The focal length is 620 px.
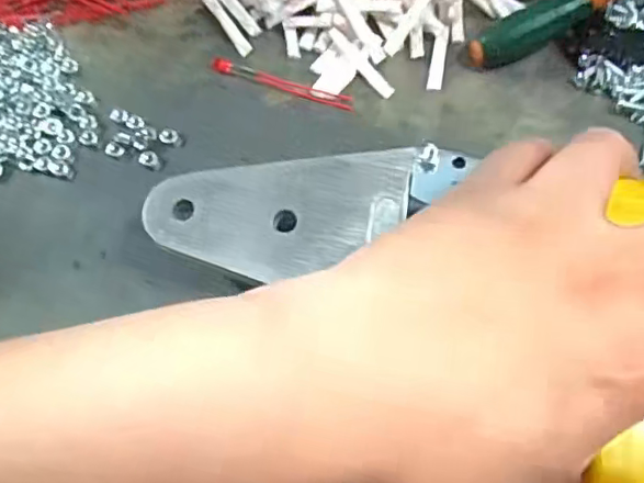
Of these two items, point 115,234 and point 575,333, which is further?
point 115,234

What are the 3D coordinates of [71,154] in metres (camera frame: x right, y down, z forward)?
(-0.103, -0.036, 0.257)

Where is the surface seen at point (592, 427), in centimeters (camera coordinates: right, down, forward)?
(6.7, 4.6, 15.4)

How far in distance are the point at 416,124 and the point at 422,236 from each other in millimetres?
102

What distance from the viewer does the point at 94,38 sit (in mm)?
277

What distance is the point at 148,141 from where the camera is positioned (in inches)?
10.19

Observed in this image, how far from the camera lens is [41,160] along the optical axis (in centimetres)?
25.5

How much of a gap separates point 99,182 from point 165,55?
0.066 meters

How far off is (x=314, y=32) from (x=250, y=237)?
0.363 feet

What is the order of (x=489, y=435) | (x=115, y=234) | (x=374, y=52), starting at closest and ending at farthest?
(x=489, y=435)
(x=115, y=234)
(x=374, y=52)

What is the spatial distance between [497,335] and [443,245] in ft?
0.091

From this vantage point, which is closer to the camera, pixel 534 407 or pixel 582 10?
pixel 534 407

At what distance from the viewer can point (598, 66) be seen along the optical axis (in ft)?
0.864

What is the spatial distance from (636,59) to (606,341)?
0.517 feet

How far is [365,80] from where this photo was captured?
26.7 cm

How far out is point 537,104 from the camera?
26.3 cm

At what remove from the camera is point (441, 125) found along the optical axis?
261 mm

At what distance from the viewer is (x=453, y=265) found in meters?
0.162

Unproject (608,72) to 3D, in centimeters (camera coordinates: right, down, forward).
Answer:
(12.1, -7.1, 26.2)

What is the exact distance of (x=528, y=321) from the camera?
6.08 inches

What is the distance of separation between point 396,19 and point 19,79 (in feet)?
0.535

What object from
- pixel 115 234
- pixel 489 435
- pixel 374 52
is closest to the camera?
pixel 489 435

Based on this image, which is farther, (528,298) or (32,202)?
(32,202)
